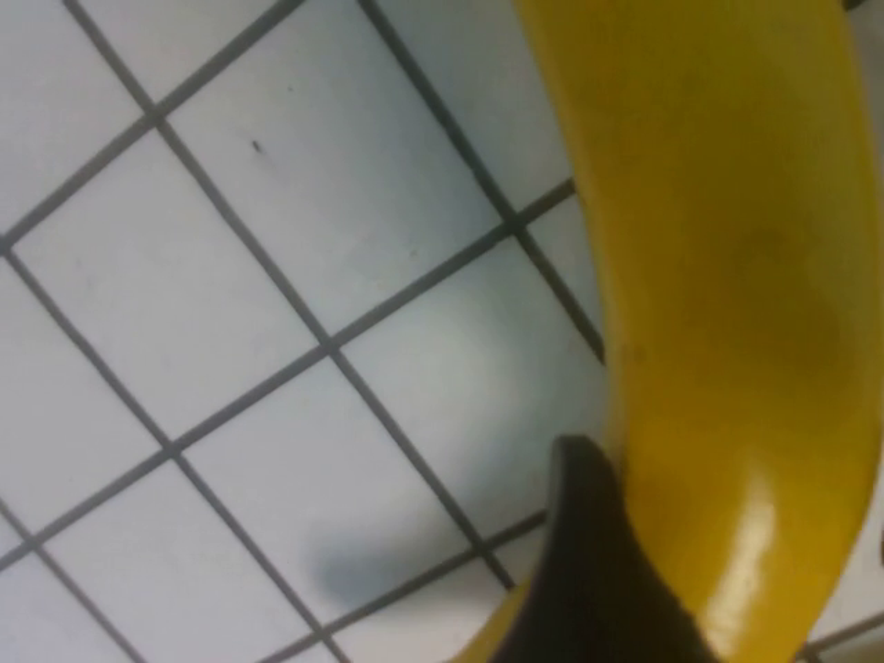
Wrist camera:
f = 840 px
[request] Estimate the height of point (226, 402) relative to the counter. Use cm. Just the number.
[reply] 0.0
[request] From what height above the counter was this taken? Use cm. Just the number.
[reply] 13.9
